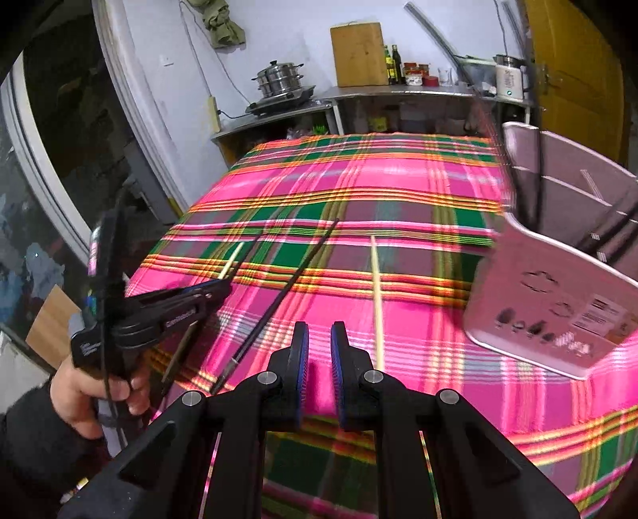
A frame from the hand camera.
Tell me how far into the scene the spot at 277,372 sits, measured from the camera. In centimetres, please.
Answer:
8.6
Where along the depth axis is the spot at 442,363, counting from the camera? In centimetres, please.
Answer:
15.3
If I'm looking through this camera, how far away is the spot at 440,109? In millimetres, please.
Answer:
1091
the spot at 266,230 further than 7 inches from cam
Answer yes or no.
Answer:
Yes
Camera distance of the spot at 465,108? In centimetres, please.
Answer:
101.4
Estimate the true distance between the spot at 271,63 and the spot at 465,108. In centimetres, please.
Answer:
114.3
